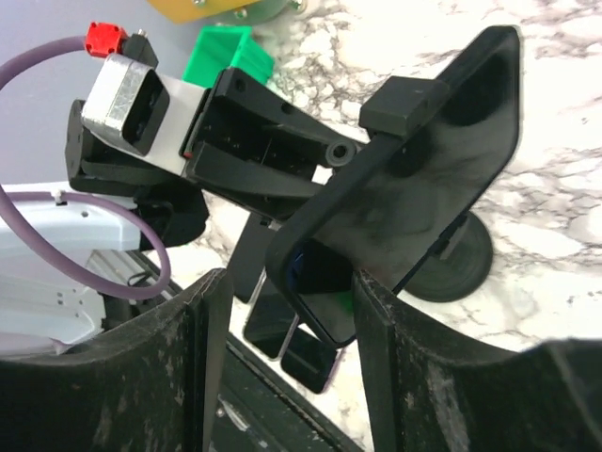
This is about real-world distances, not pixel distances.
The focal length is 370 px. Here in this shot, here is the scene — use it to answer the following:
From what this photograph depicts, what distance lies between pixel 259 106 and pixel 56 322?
38.4cm

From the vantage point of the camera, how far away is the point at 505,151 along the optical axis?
7.06 inches

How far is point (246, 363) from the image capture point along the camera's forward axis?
522 millimetres

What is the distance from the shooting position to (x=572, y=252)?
34.7 centimetres

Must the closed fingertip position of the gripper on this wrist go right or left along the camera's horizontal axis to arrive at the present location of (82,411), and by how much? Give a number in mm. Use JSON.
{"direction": "left", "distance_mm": 28}

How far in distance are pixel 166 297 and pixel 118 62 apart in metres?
0.515

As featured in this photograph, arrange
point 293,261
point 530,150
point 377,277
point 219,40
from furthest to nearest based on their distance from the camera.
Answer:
point 219,40 → point 530,150 → point 377,277 → point 293,261

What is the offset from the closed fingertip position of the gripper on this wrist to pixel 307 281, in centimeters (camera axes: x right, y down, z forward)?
(0.7, -0.1, -1.5)

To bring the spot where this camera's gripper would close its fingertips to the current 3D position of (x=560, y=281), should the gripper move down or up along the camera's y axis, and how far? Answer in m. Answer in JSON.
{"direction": "down", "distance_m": 0.031}

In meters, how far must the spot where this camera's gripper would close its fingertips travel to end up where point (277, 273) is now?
0.022

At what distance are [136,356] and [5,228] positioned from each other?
29.1cm

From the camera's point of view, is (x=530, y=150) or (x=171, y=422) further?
(x=530, y=150)

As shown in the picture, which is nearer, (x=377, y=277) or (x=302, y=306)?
(x=302, y=306)

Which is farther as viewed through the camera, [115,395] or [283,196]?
[283,196]

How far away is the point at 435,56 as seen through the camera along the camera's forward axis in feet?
1.516

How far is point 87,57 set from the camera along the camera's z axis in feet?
2.069

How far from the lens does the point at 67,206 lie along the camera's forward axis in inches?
12.15

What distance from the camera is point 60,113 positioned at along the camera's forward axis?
2.083 ft

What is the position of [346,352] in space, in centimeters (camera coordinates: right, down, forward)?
(5.2, 15.1, 44.8)

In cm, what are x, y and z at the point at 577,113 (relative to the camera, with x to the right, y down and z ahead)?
(27.6, -11.6, 36.8)

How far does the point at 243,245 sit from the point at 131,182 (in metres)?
0.284

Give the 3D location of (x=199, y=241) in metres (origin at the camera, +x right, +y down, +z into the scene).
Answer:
(-0.175, 0.022, 0.622)

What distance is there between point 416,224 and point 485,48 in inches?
2.91

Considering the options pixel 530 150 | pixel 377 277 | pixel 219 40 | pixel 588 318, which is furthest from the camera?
pixel 219 40

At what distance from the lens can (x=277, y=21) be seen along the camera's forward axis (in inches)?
24.80

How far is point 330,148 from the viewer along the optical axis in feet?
0.671

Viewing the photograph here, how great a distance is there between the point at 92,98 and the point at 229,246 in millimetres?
411
